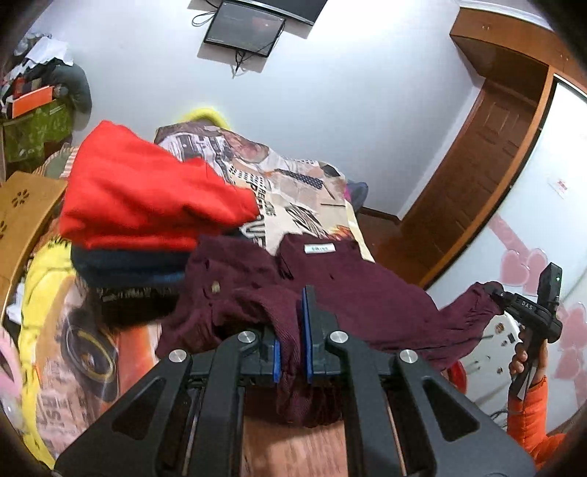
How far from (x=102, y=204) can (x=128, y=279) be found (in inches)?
4.14

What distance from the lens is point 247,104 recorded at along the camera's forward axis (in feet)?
4.023

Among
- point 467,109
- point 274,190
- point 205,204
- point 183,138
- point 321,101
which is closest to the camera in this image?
point 205,204

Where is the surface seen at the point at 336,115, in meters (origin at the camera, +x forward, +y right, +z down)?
(1.432, 0.303, -0.870)

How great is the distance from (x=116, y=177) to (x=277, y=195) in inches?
21.80

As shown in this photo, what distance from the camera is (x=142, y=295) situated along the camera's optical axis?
0.870ft

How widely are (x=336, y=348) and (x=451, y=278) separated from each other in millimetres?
1511

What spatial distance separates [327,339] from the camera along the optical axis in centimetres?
7.7

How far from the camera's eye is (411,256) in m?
1.969

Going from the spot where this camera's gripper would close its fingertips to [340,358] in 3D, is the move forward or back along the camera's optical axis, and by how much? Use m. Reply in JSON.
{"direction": "back", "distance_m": 0.060}

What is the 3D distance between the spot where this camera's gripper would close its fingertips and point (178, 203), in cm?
15.1

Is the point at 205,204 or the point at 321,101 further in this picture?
the point at 321,101

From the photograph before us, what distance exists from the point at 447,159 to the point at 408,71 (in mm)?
999

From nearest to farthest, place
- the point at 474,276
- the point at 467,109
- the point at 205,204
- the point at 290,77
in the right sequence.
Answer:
the point at 205,204
the point at 474,276
the point at 290,77
the point at 467,109

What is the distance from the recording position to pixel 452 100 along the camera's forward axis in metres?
1.470

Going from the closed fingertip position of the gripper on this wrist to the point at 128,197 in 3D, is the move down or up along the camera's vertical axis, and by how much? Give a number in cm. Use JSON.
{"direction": "up", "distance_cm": 7.2}

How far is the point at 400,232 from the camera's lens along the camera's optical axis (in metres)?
2.261

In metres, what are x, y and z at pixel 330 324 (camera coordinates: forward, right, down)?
(0.086, 0.015, 0.036)

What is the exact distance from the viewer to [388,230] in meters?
2.159

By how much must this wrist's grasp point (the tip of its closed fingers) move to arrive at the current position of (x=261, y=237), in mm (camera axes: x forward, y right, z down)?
(333, -68, -33)

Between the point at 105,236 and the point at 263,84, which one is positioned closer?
the point at 105,236

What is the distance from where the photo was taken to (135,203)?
0.571 feet

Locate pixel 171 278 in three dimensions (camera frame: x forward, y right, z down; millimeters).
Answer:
(248, -154, 52)

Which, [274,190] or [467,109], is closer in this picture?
[274,190]

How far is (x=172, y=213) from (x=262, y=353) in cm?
18.1

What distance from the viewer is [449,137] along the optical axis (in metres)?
1.744

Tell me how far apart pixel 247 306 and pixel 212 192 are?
18.7cm
